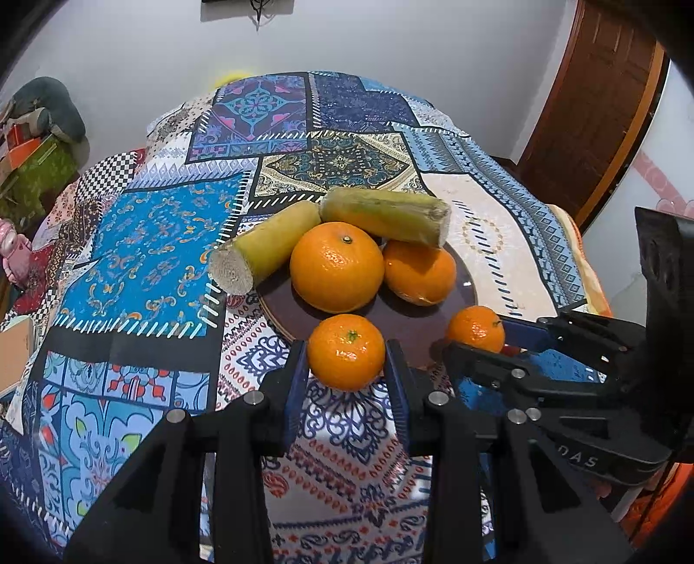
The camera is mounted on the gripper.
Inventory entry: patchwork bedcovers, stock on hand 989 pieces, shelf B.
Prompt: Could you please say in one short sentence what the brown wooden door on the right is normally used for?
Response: It is used to close off or give access to a room.

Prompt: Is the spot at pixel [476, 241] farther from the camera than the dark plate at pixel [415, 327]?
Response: Yes.

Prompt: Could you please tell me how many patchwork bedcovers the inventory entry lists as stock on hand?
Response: 989 pieces

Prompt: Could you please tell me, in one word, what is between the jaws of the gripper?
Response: Orange

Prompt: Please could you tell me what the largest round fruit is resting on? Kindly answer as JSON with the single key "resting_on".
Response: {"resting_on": "dark plate"}

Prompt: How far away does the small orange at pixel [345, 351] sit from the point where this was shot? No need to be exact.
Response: 0.10 meters.

